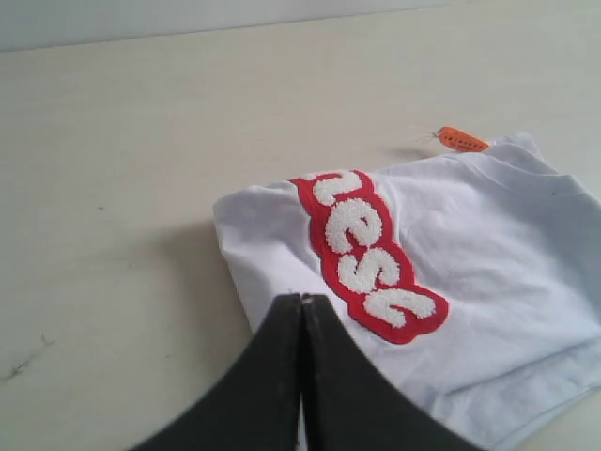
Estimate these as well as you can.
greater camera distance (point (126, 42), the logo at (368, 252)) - Point (126, 42).
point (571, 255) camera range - 36 cm.
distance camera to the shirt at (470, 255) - 35 cm.
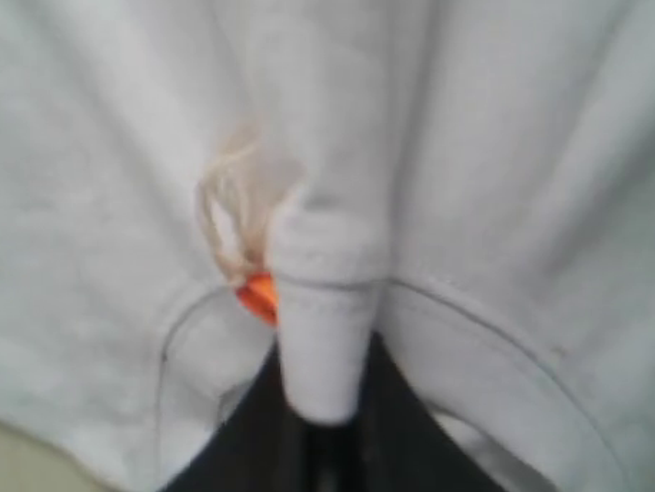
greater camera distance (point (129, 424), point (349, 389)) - Point (129, 424).
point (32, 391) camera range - 20 cm.
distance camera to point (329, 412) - 9 cm.
